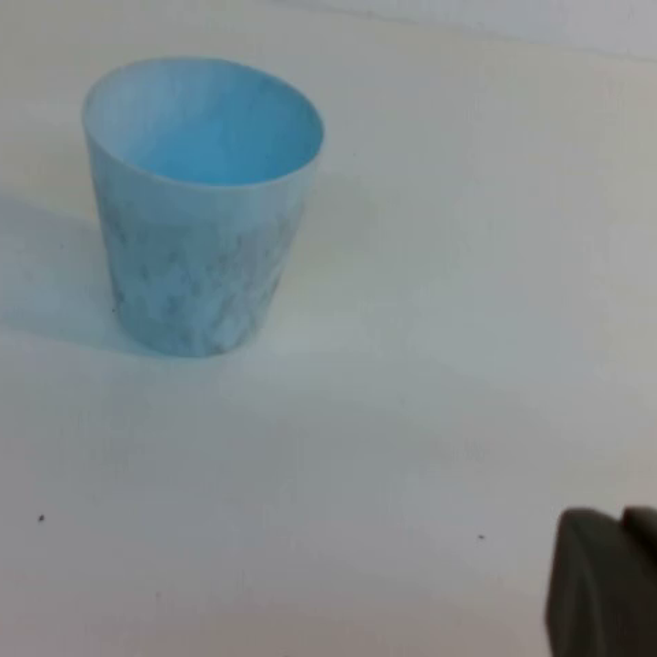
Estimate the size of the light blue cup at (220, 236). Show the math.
True span ≈ 9.9 cm
Edge pixels: (192, 58), (238, 345)
Span in the image = sqrt((238 - 192)^2 + (345 - 58)^2) = 291 px
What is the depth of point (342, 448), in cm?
28.3
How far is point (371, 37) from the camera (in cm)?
47.2
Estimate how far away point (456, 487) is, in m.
0.280
